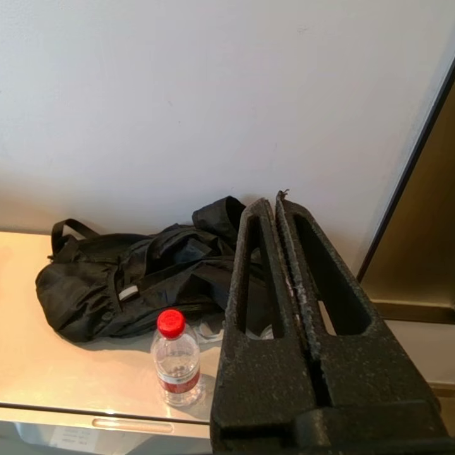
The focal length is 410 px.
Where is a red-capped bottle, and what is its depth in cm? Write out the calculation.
Location: (175, 346)
Opposite edges: (154, 363), (199, 351)
Size in pixels = √((199 − 154)² + (363 − 351)²) = 47 px
Real size ≈ 5.8 cm
Depth = focal length × real size ÷ size in pixels = 410 × 5.8 ÷ 47 = 50.6 cm
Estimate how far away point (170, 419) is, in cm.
61.1
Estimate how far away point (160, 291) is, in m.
0.623
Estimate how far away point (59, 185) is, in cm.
75.5
